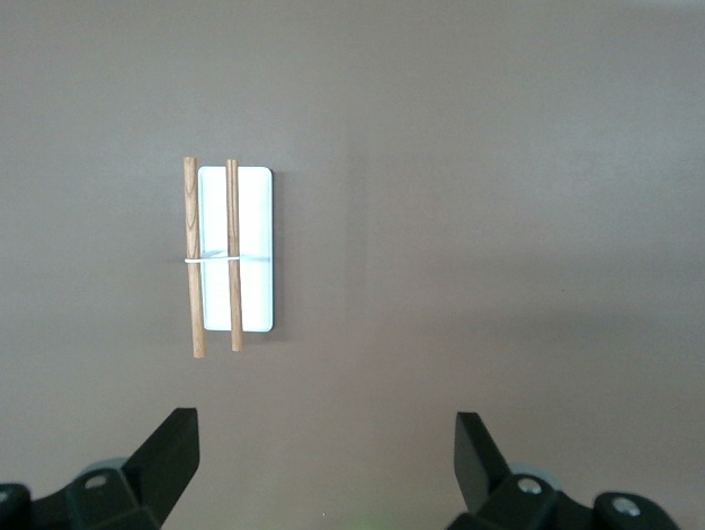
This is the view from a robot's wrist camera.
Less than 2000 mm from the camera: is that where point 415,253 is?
yes
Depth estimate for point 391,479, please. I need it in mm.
674 mm
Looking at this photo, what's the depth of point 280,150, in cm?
62.3 cm
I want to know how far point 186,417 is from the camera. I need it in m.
0.149 m
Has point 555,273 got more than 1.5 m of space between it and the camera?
no
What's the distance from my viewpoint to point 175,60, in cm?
61.5 cm
